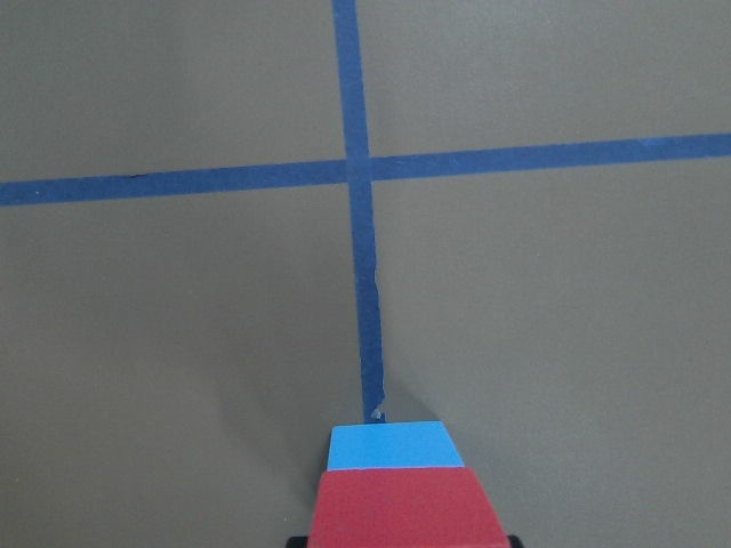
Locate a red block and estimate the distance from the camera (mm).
(406, 507), 149 mm
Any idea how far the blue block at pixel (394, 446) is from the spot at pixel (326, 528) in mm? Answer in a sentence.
The actual distance between the blue block at pixel (394, 446) and the spot at pixel (326, 528) is close to 63 mm.
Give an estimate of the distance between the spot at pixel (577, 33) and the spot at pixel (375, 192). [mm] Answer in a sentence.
Taking depth into account, the spot at pixel (577, 33) and the spot at pixel (375, 192) are 109 mm apart.
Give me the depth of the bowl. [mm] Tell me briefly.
I can't tell, because I don't see any bowl.
